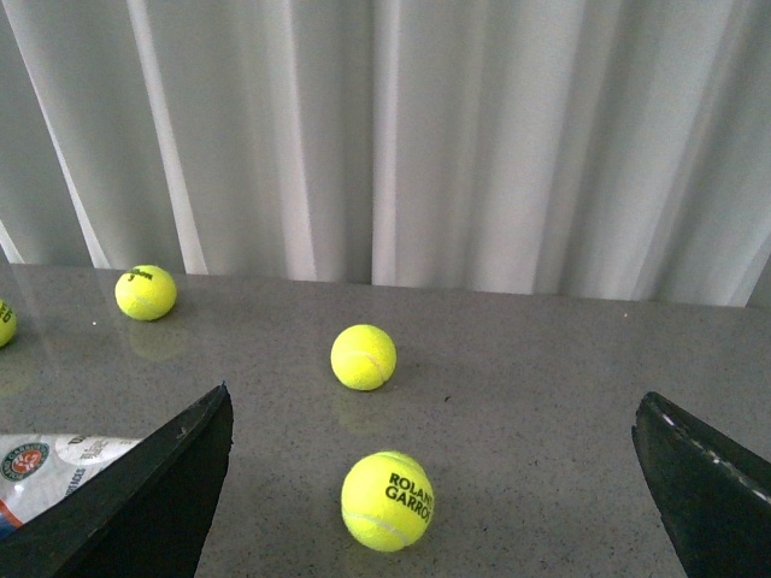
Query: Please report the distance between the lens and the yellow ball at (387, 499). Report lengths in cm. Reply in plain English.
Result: Somewhere near 32.8 centimetres.
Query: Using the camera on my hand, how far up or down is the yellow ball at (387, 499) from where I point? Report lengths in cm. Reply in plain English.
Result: Target offset 21.6 centimetres down.
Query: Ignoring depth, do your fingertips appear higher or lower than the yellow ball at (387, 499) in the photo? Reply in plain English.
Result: The fingertips are higher in the photo.
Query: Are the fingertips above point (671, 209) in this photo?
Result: No.
